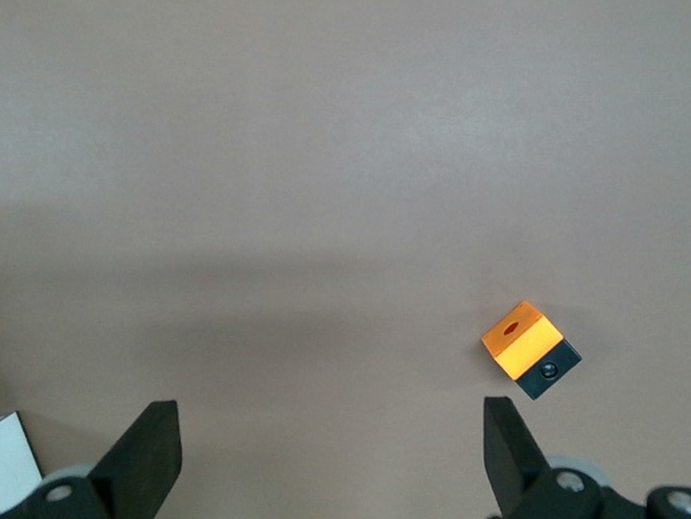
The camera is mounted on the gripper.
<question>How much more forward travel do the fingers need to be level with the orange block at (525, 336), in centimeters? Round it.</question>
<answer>roughly 38 cm</answer>
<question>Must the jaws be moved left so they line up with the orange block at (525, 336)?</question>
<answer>no</answer>
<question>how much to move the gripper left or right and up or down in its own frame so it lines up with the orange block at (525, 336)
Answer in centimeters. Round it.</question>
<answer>right 19 cm, down 11 cm</answer>
